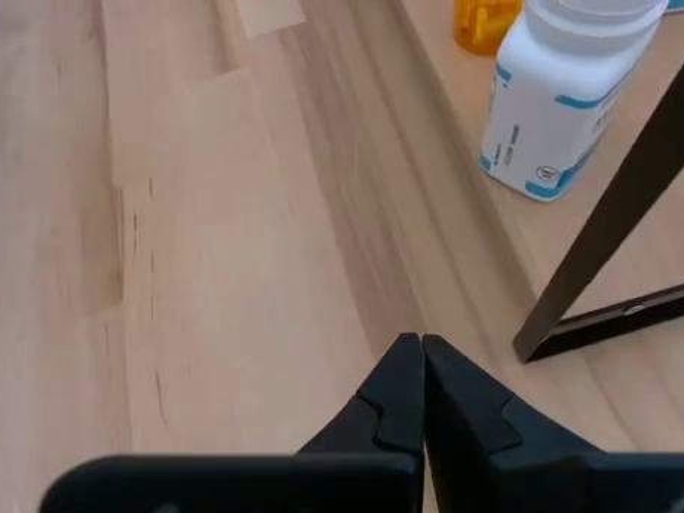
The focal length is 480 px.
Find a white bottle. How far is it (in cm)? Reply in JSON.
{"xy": [576, 42], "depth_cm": 13.2}
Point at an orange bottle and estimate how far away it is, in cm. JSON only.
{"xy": [482, 31], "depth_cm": 22.3}
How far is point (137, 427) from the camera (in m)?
0.21
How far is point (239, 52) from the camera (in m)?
0.31
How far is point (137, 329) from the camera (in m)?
0.23
